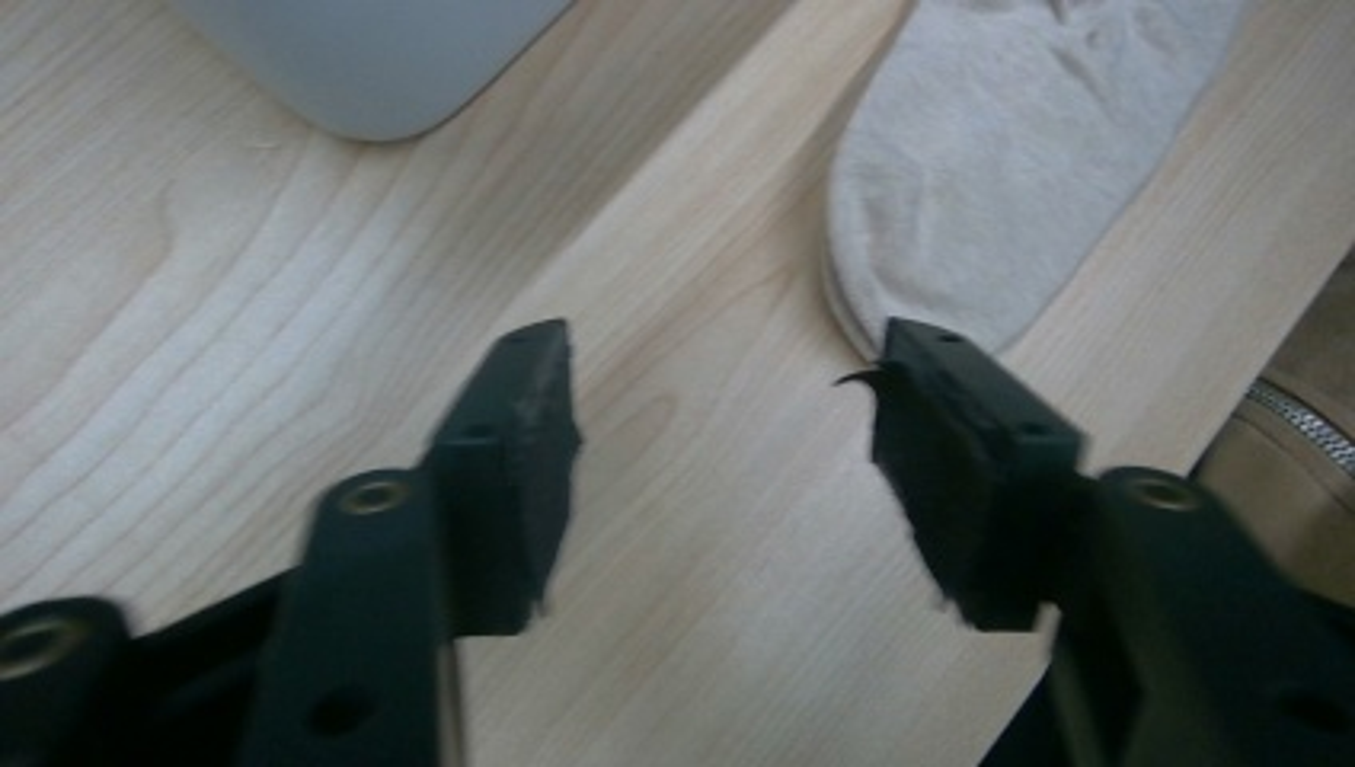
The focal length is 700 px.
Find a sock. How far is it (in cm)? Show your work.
Position in the image: (1024, 110)
Edges: (881, 67), (1114, 213)
Size in pixels = sqrt((1114 - 881)**2 + (213 - 67)**2) = 275 px
Physical size ~ 8.4 cm
Distance from the camera = focal length * physical size / size in pixels = 700 * 8.4 / 275 = 21.4 cm
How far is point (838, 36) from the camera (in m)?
0.200
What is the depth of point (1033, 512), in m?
0.076
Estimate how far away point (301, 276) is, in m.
0.173
